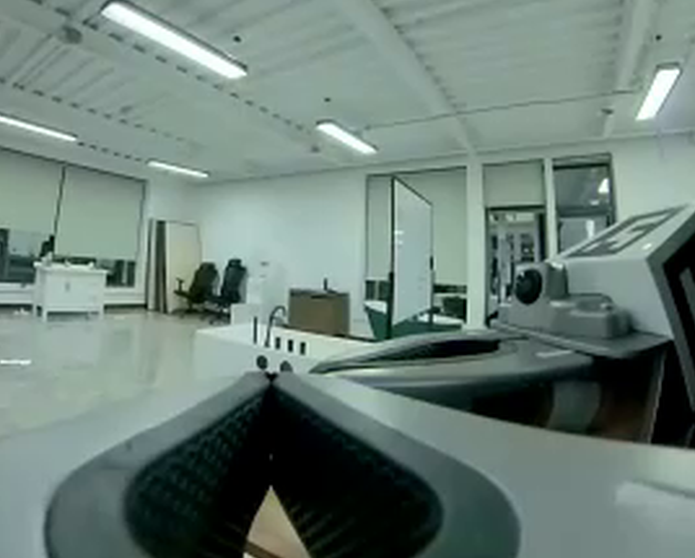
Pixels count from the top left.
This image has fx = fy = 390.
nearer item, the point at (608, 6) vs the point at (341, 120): The point at (608, 6).
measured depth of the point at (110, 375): 3.14 m.
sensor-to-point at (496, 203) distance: 5.04 m.
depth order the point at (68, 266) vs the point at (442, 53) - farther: The point at (68, 266).
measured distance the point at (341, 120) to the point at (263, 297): 2.55 m.
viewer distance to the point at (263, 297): 5.29 m.
